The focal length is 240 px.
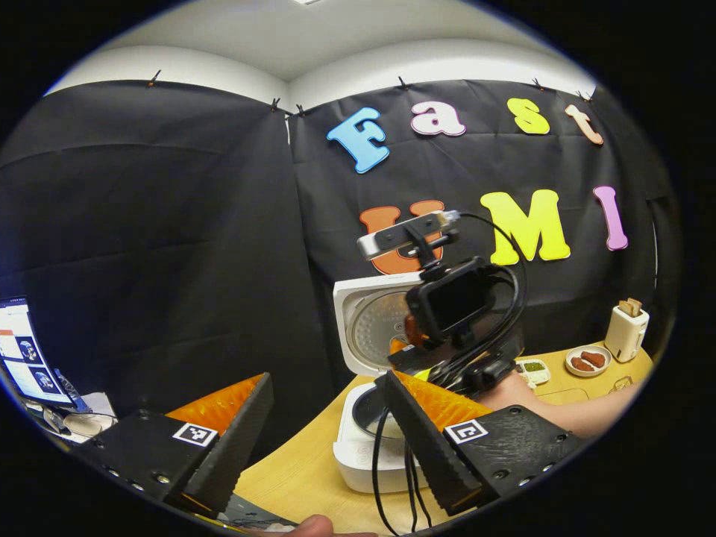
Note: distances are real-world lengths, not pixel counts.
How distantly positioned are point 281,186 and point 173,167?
447 mm

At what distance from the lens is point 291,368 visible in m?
0.824

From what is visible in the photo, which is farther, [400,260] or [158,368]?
[400,260]

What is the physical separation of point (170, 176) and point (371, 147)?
768 millimetres

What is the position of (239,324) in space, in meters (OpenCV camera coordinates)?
(-0.389, 0.212, 0.702)

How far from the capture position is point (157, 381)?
1.465 ft

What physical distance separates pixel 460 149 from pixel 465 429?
964 millimetres

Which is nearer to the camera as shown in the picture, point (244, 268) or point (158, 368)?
point (158, 368)

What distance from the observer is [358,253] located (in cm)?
89.7

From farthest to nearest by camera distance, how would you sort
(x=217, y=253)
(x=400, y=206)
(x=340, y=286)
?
1. (x=400, y=206)
2. (x=217, y=253)
3. (x=340, y=286)

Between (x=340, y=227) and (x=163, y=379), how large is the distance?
0.891 metres

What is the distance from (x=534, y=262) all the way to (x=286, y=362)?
1005mm

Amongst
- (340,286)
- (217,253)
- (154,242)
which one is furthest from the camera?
(217,253)

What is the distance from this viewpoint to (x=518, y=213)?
2.249 ft

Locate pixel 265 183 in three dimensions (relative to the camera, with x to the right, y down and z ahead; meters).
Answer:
(-0.349, -0.379, 0.818)

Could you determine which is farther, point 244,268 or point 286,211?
point 286,211

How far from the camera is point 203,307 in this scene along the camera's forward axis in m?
0.617

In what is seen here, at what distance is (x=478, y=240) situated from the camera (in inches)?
29.54

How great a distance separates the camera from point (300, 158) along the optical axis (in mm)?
946

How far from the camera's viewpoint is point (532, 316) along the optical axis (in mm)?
675

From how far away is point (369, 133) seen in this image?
86.2cm

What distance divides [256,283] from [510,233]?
2.986ft

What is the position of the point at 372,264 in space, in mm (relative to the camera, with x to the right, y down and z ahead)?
(54, -17, 881)
